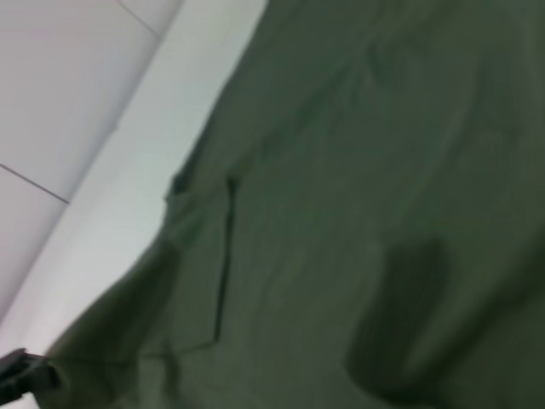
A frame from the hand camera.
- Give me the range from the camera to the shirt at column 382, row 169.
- 39cm
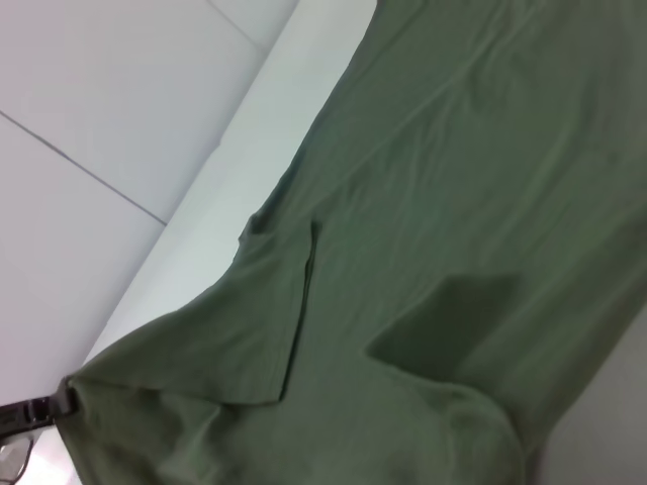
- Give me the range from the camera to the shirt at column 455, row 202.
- 42cm
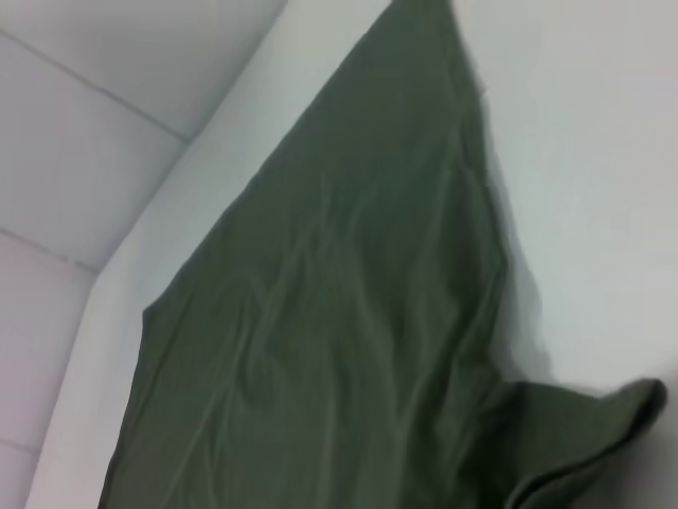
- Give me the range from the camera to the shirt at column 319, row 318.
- 42cm
